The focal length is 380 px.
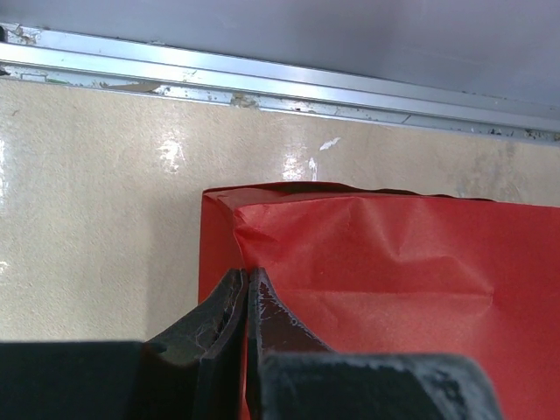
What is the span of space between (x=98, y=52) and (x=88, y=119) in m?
0.056

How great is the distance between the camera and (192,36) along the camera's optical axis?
0.789 ft

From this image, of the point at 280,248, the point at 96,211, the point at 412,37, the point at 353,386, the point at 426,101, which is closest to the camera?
the point at 353,386

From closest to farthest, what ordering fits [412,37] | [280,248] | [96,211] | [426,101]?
[280,248]
[96,211]
[412,37]
[426,101]

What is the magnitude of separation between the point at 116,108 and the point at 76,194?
0.051m

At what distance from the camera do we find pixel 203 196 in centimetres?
20.8

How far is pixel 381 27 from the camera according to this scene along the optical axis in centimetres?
22.3

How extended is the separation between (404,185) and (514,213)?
0.225 feet

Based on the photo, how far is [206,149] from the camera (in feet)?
0.711

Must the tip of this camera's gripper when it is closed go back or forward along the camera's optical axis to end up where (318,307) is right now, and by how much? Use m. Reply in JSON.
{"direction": "forward", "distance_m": 0.027}

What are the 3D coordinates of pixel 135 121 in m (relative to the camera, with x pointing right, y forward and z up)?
(-0.080, 0.204, 0.049)

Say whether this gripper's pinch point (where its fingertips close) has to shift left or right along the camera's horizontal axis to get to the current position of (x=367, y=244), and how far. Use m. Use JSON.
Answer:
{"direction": "right", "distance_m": 0.054}

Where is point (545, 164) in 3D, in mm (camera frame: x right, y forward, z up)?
(204, 294, 35)

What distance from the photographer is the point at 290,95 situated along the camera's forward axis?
25.3 cm

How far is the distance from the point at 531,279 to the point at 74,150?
0.256m

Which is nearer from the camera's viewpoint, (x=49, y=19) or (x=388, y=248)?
(x=388, y=248)

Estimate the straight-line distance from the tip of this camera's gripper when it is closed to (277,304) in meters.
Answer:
0.047

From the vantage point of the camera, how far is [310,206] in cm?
17.3

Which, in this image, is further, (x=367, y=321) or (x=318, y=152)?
(x=318, y=152)

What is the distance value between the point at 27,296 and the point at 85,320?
0.032 m

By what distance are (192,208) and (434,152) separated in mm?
168

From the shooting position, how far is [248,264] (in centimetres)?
15.0

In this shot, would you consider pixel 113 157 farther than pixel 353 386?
Yes

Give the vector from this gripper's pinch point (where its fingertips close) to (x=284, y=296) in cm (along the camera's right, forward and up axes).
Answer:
(1.4, 2.0, -1.3)

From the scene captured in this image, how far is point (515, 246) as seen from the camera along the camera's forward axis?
0.677ft

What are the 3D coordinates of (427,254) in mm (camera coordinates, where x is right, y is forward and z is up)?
(73, 189, -22)

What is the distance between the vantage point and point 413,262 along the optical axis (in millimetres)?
187
